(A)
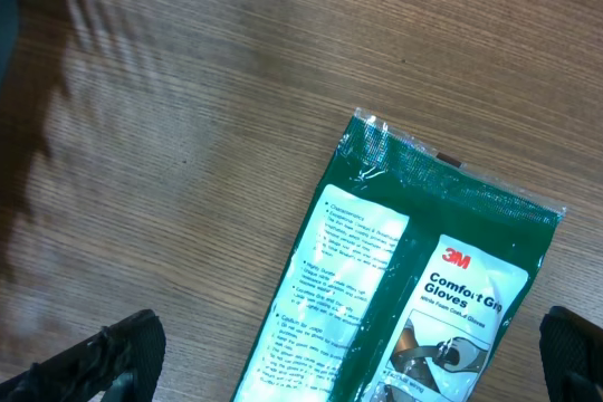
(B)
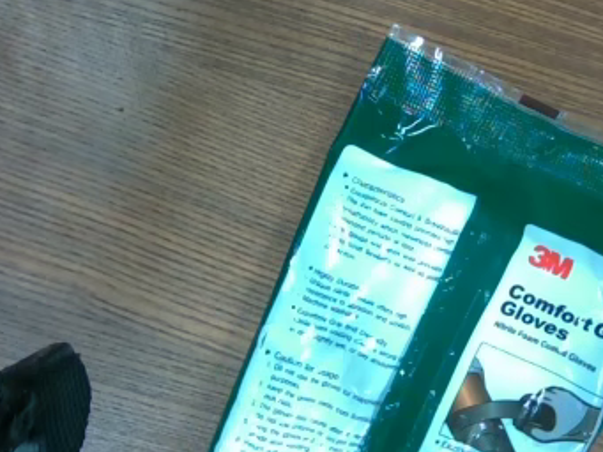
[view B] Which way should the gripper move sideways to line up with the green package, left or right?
right
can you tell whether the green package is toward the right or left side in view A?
right
